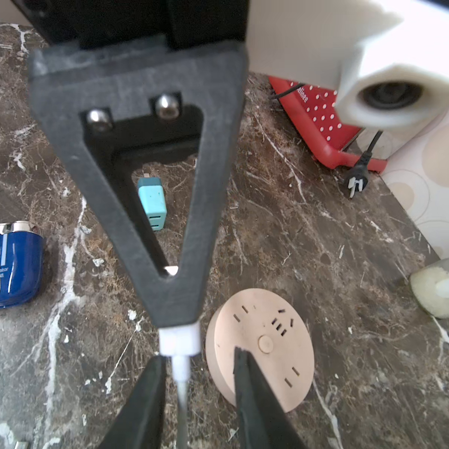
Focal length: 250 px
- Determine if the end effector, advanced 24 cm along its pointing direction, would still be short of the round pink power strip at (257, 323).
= Nope
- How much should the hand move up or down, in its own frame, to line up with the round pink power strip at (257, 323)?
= Down by 10.1 cm
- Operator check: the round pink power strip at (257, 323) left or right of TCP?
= right
